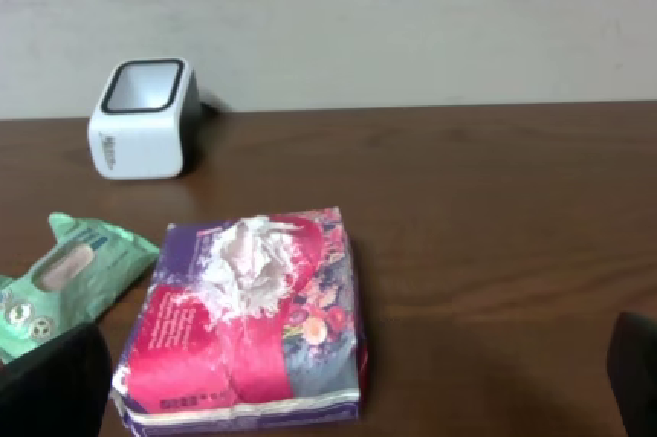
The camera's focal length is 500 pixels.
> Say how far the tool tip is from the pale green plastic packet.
About 27.0 cm
